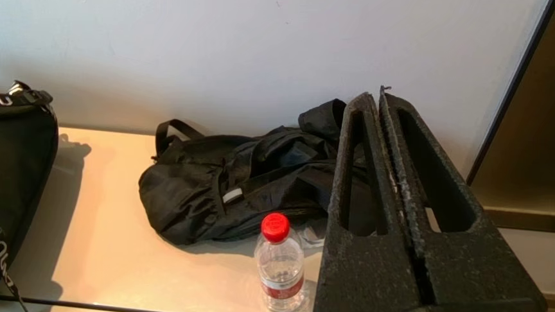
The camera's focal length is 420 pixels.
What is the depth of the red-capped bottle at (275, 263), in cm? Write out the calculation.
True span ≈ 6.1 cm
Endpoints: (257, 267), (304, 258)
Apparent span = sqrt((304 - 257)^2 + (267 - 258)^2) = 48 px
Distance from the camera = focal length * true span / apparent span = 420 * 6.1 / 48 = 53.4 cm
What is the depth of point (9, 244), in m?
0.576
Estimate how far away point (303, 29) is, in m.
0.662
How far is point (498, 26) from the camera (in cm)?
61.6
